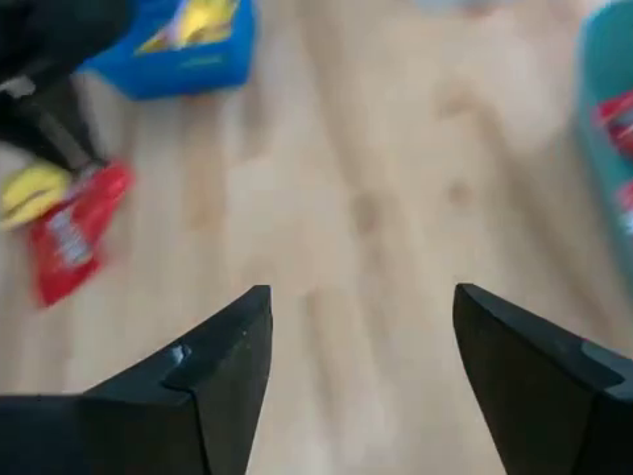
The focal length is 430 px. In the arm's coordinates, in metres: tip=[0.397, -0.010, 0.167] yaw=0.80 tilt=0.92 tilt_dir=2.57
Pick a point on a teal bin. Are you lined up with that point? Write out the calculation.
Teal bin: at (628, 57)
Going straight down, the gripper lands at: (423, 408)
Gap right in the picture ≈ 0.154 m
Gap up in the picture ≈ 0.200 m
Picture right, in the arm's axes = (cos(yaw), sin(yaw)) = (cos(0.80), sin(0.80)) = (0.697, 0.717)
Picture up, in the arm's axes = (-sin(yaw), cos(yaw)) = (-0.717, 0.697)
Move = gap right * picture right + gap up * picture up = 0.154 * (0.697, 0.717) + 0.200 * (-0.717, 0.697) = (-0.036, 0.250) m
Target = tip + move = (0.397, -0.010) + (-0.036, 0.250) = (0.361, 0.240) m
Distance to move = sqrt((-0.036)^2 + 0.250^2) = 0.253 m
Lined up (within 0.02 m)? 0.253 >= 0.02, so no
